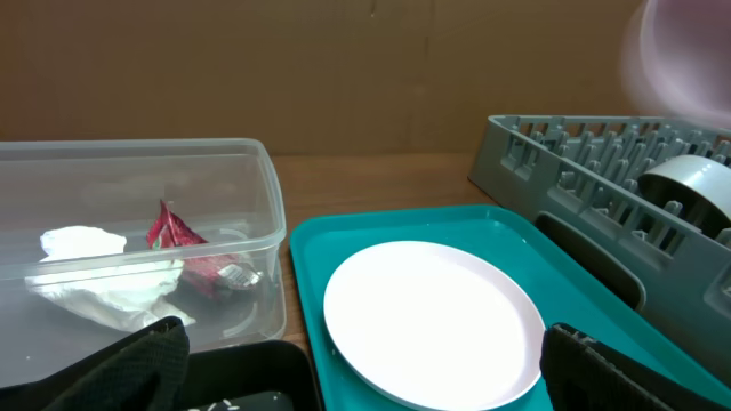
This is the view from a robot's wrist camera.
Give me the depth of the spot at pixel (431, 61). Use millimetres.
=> Around 607 millimetres.
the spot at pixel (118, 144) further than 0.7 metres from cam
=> No.
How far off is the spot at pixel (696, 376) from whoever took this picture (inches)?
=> Roughly 11.7 inches from the viewpoint.
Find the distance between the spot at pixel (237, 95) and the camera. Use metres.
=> Approximately 0.544 metres.
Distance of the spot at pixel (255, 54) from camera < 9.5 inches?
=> No.
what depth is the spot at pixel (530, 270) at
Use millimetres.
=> About 411 millimetres.
